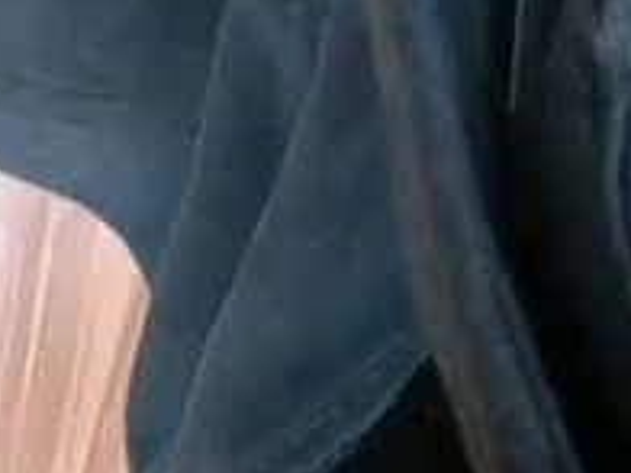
More than 10 centimeters between the camera and point (613, 255)? Answer yes or no.
No.
How far does point (114, 355) sit from point (539, 185)?
~25.2 centimeters.
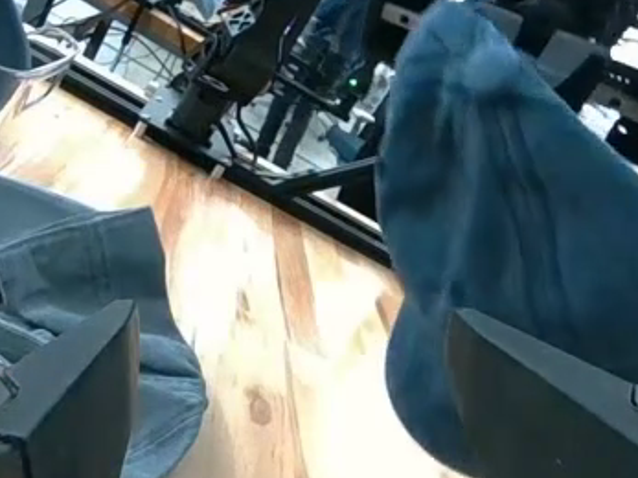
More than 41 centimeters between the camera and point (201, 89)? Answer yes or no.
Yes.
How far does point (245, 250) sit from point (293, 271)?
~5.9 centimeters.
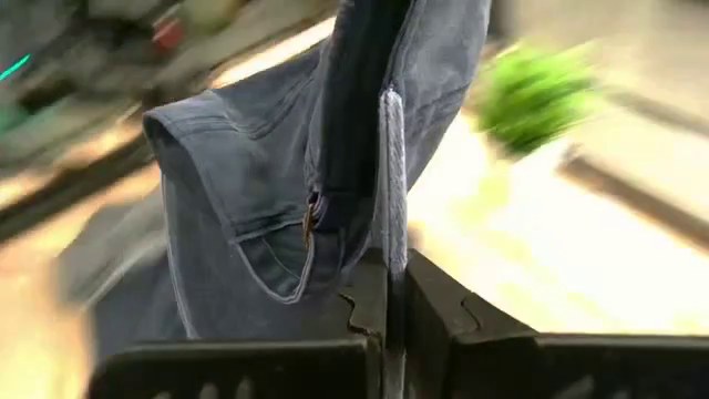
More than 40 centimeters between the camera and point (199, 217)? Answer yes or no.
No.
How far does point (691, 160) sit from point (135, 176)?
~78.7 centimeters.
